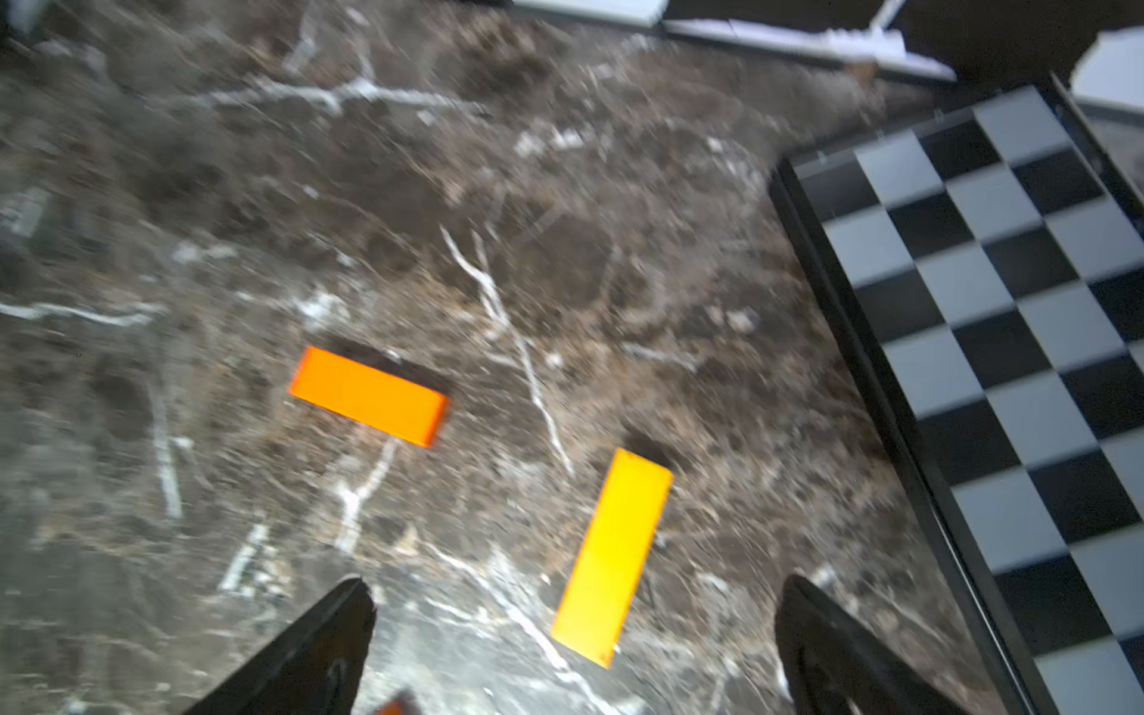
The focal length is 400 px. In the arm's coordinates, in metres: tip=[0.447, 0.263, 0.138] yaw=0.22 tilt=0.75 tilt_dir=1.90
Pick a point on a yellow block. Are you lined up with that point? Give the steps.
Yellow block: pixel (621, 532)
Spot straight below the gripper: (591, 542)
Gap right in the picture ≈ 0.015 m
Gap up in the picture ≈ 0.005 m
Picture right, in the arm's axes = (cos(yaw), sin(yaw)) = (cos(0.22), sin(0.22)) = (0.976, 0.218)
Picture up, in the arm's axes = (-sin(yaw), cos(yaw)) = (-0.218, 0.976)
Move = gap right · picture right + gap up · picture up = 0.015 · (0.976, 0.218) + 0.005 · (-0.218, 0.976) = (0.014, 0.008) m
New position = tip + move = (0.447, 0.263) + (0.014, 0.008) = (0.461, 0.271) m
Length of the move = √(0.014² + 0.008²) = 0.016 m
Lined up (within 0.02 m)? 0.016 < 0.02, so yes
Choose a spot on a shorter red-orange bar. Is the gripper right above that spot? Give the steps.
Shorter red-orange bar: pixel (355, 391)
Spot straight below the gripper: (591, 542)
Gap right in the picture ≈ -0.135 m
Gap up in the picture ≈ 0.073 m
Picture right, in the arm's axes = (cos(yaw), sin(yaw)) = (cos(0.22), sin(0.22)) = (0.976, 0.218)
Picture up, in the arm's axes = (-sin(yaw), cos(yaw)) = (-0.218, 0.976)
Move = gap right · picture right + gap up · picture up = -0.135 · (0.976, 0.218) + 0.073 · (-0.218, 0.976) = (-0.148, 0.042) m
New position = tip + move = (0.447, 0.263) + (-0.148, 0.042) = (0.299, 0.305) m
Length of the move = √((-0.148)² + 0.042²) = 0.154 m
Lined up (within 0.02 m)? 0.154 ≥ 0.02, so no
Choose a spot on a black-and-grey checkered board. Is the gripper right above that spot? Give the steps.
Black-and-grey checkered board: pixel (986, 244)
Spot straight below the gripper: (591, 542)
Gap right in the picture ≈ 0.196 m
Gap up in the picture ≈ 0.133 m
Picture right, in the arm's axes = (cos(yaw), sin(yaw)) = (cos(0.22), sin(0.22)) = (0.976, 0.218)
Picture up, in the arm's axes = (-sin(yaw), cos(yaw)) = (-0.218, 0.976)
Move = gap right · picture right + gap up · picture up = 0.196 · (0.976, 0.218) + 0.133 · (-0.218, 0.976) = (0.162, 0.173) m
New position = tip + move = (0.447, 0.263) + (0.162, 0.173) = (0.609, 0.436) m
Length of the move = √(0.162² + 0.173²) = 0.237 m
Lined up (within 0.02 m)? 0.237 ≥ 0.02, so no
